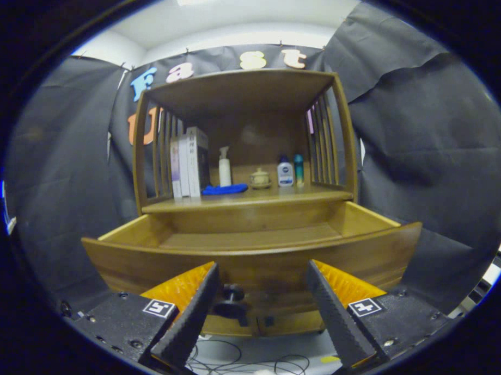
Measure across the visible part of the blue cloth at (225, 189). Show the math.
Actual size ≈ 15.6 cm
Opposite edges: (202, 191), (247, 188)
Apparent size = sqrt((247 - 202)^2 + (191 - 188)^2) = 45 px
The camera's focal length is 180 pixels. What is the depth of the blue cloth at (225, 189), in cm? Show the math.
Distance from the camera = focal length * actual size / apparent size = 180 * 15.6 / 45 = 62.4 cm
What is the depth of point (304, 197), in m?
0.399
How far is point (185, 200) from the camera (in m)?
0.457
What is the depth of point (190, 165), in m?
0.537
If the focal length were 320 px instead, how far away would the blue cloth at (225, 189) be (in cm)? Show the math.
Distance from the camera = focal length * actual size / apparent size = 320 * 15.6 / 45 = 110.9 cm
